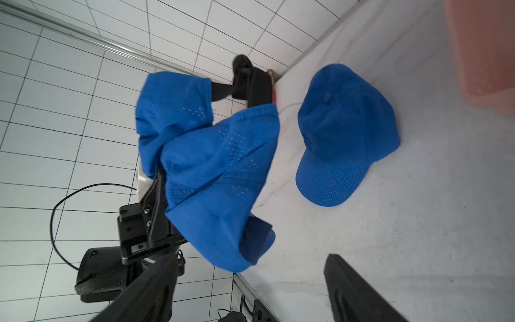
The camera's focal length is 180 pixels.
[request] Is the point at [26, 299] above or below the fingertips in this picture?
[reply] In the picture, the point at [26, 299] is below the fingertips.
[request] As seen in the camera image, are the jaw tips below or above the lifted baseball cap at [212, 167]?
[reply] In the camera image, the jaw tips are below the lifted baseball cap at [212, 167].
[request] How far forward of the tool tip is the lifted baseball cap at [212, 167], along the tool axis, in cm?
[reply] Something like 6.9 centimeters.
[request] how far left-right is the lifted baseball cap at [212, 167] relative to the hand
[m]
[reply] About 0.032 meters to the left.
